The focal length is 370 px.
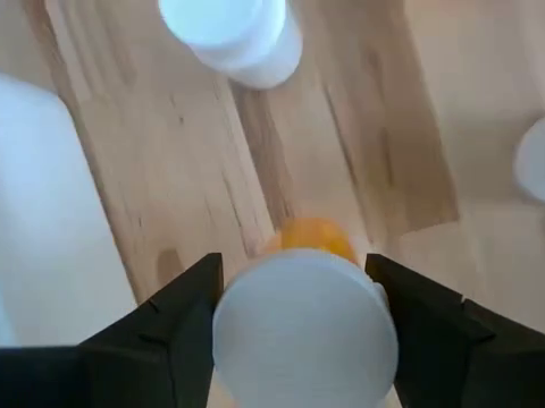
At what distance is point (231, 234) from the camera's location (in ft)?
0.642

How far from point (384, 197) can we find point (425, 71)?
0.060m

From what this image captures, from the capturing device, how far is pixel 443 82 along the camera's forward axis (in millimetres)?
167

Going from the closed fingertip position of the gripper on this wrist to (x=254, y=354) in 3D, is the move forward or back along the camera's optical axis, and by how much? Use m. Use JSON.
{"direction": "back", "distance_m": 0.027}

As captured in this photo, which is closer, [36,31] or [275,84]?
[275,84]

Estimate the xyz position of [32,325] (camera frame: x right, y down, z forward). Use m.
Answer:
(-0.094, 0.047, 0.139)

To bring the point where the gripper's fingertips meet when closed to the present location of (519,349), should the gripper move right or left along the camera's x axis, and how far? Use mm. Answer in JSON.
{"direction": "right", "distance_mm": 28}

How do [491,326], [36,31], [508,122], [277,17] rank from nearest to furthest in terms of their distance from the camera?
[491,326], [277,17], [508,122], [36,31]

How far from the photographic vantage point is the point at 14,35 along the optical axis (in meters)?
0.208

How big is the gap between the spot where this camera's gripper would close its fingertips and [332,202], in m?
0.079

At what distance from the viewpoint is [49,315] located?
0.148m

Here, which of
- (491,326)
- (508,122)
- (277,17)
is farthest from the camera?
(508,122)

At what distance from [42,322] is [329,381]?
123 mm

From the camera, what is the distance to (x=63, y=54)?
8.01 inches

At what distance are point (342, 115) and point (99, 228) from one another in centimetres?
14.2

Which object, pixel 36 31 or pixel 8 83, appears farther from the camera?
pixel 36 31

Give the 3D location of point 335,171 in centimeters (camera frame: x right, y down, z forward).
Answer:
(3.1, -1.6, 18.1)

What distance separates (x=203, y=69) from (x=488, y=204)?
0.152 meters

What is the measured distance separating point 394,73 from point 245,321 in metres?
0.139

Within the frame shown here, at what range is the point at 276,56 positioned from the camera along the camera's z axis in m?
0.144

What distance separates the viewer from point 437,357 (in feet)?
0.227

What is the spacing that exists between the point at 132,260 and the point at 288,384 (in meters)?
0.152

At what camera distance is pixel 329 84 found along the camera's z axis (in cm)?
17.6

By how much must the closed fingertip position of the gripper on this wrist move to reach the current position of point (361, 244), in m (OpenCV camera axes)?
(0.036, 0.001, 0.073)

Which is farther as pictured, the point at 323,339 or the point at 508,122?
the point at 508,122

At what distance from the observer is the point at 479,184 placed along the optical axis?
169 mm

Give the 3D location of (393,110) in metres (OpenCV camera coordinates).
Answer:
(0.056, -0.044, 0.172)
